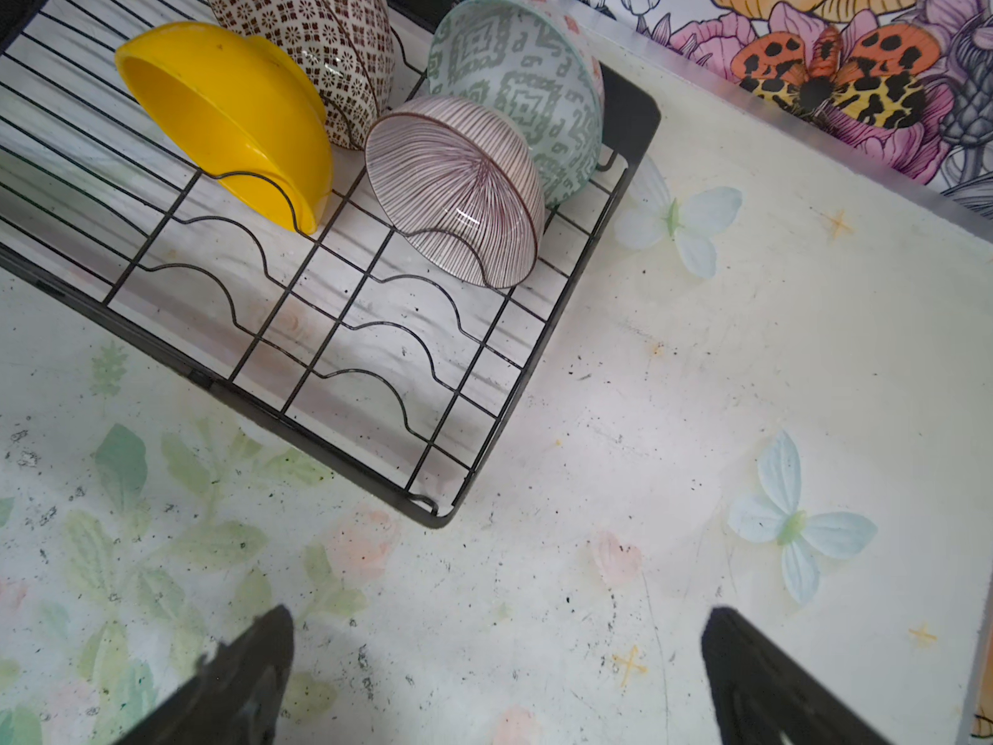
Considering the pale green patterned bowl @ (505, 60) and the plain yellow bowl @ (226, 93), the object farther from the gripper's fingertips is the pale green patterned bowl.
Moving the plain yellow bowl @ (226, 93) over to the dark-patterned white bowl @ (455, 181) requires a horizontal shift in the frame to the right.
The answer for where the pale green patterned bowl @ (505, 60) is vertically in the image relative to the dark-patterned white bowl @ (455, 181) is up.
